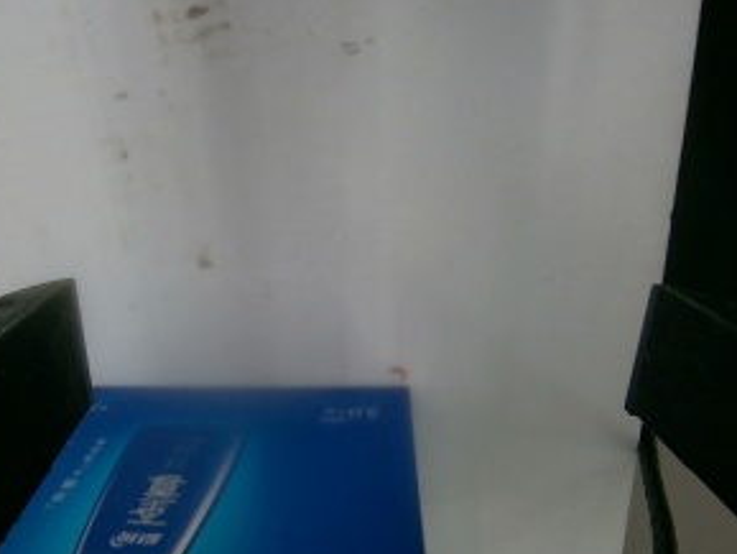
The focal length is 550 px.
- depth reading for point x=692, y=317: 0.087 m
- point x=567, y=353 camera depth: 0.337 m
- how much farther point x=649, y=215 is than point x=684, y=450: 0.219 m
